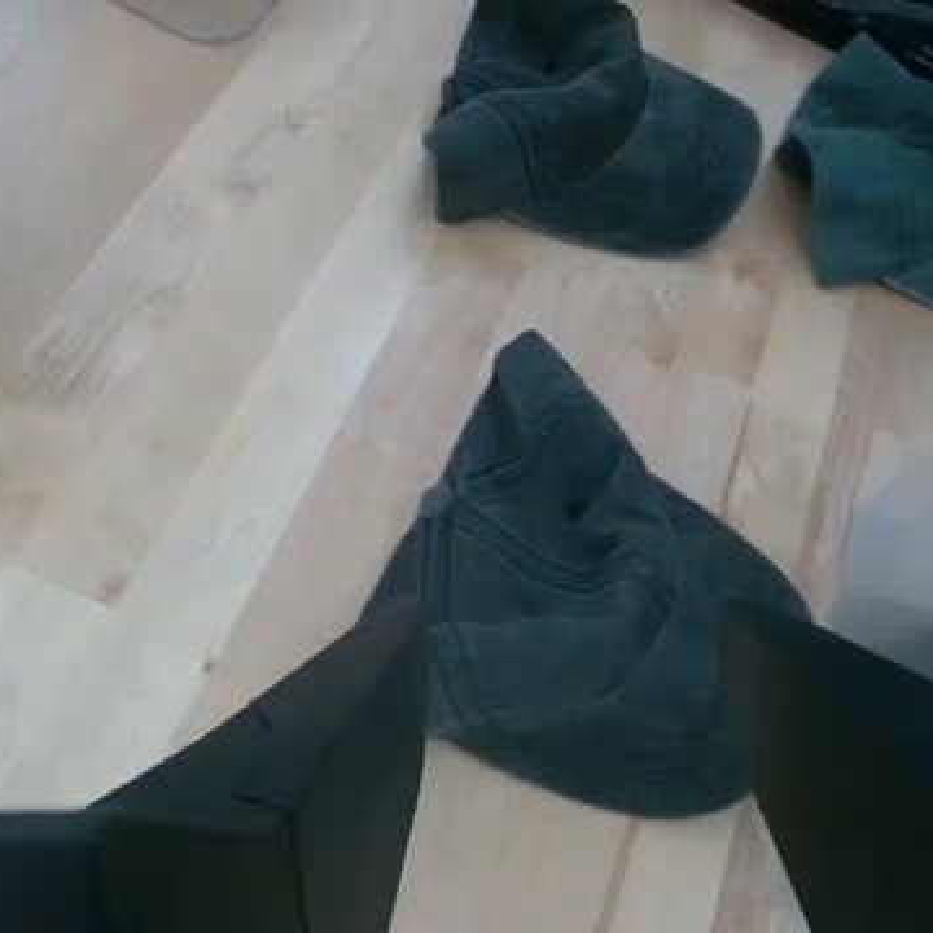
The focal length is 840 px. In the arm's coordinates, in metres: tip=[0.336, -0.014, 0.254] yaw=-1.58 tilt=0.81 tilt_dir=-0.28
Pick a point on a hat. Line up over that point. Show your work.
Hat: pixel (584, 610)
Where the gripper would land: (345, 775)
Gap right in the image ~ 0.082 m
Gap up in the image ~ 0.058 m
Image right, in the arm's axes = (cos(yaw), sin(yaw)) = (cos(-1.58), sin(-1.58)) = (-0.009, -1.000)
Image up, in the arm's axes = (-sin(yaw), cos(yaw)) = (1.000, -0.009)
Move = gap right * image right + gap up * image up = 0.082 * (-0.009, -1.000) + 0.058 * (1.000, -0.009) = (0.057, -0.083) m
Goal = tip + move = (0.336, -0.014) + (0.057, -0.083) = (0.393, -0.097) m
Length of the move = sqrt(0.057**2 + (-0.083)**2) = 0.101 m
Already lined up (within 0.02 m)? 0.101 >= 0.02, so no
